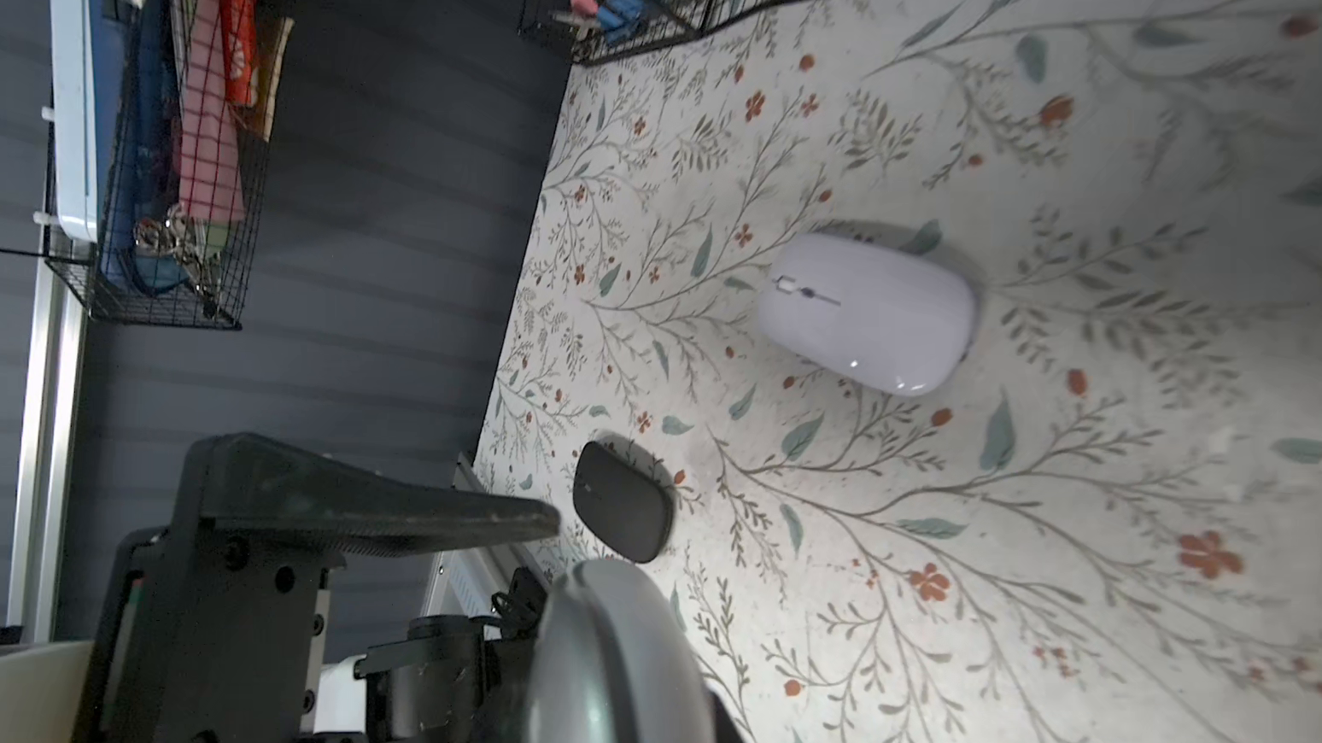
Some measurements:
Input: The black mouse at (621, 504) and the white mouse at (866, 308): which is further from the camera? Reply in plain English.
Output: The black mouse is the more distant one.
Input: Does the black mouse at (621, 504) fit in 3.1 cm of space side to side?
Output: No
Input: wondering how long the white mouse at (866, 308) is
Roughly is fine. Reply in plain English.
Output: 10 cm, roughly.
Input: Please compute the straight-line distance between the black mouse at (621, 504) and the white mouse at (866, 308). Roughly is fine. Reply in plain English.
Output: They're about 21 cm apart.
